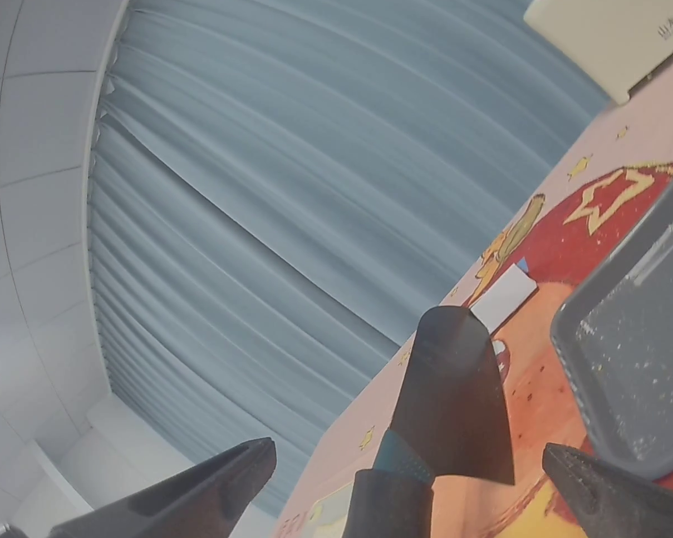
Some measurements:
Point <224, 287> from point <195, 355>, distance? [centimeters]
~68 cm
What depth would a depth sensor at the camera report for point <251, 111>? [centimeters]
~106 cm
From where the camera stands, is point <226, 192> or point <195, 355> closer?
Point <226, 192>
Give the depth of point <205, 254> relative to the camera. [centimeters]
~141 cm
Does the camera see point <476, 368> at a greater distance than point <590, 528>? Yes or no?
Yes
